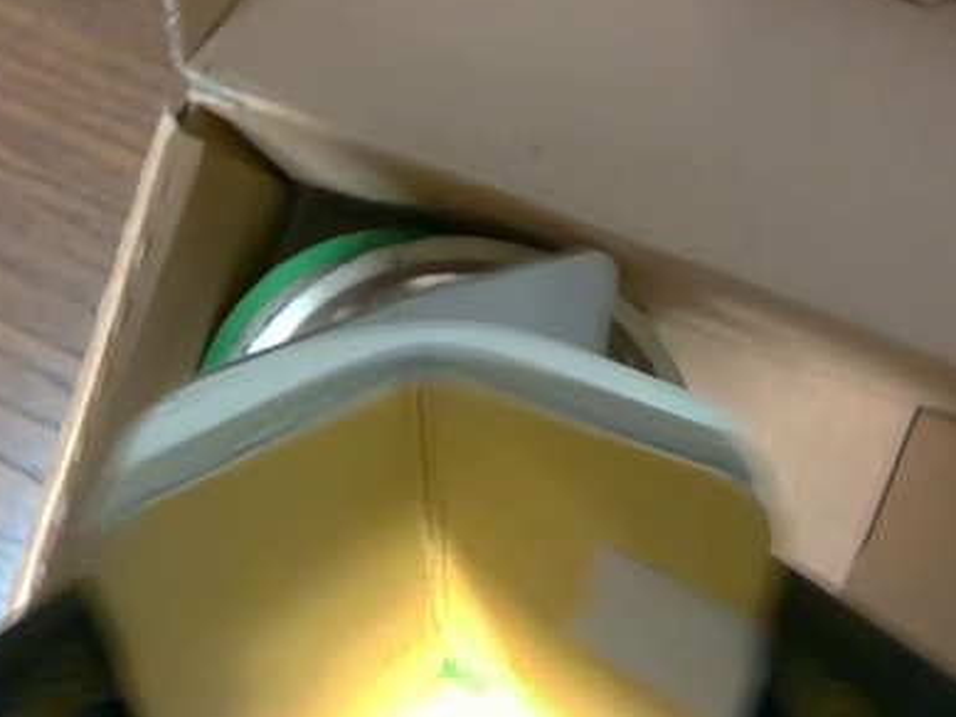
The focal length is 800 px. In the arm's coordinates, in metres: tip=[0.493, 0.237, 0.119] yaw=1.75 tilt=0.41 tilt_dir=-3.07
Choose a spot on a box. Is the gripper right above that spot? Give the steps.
Box: pixel (590, 55)
Going straight down, the gripper lands at: (428, 428)
Gap right in the image ~ 0.029 m
Gap up in the image ~ 0.082 m
Image right, in the arm's axes = (cos(yaw), sin(yaw)) = (cos(1.75), sin(1.75)) = (-0.178, 0.984)
Image up, in the arm's axes = (-sin(yaw), cos(yaw)) = (-0.984, -0.178)
Move = gap right * image right + gap up * image up = 0.029 * (-0.178, 0.984) + 0.082 * (-0.984, -0.178) = (-0.086, 0.014) m
Goal = tip + move = (0.493, 0.237) + (-0.086, 0.014) = (0.407, 0.251) m
Distance to move = sqrt((-0.086)**2 + 0.014**2) = 0.087 m
Lined up (within 0.02 m)? 0.087 >= 0.02, so no
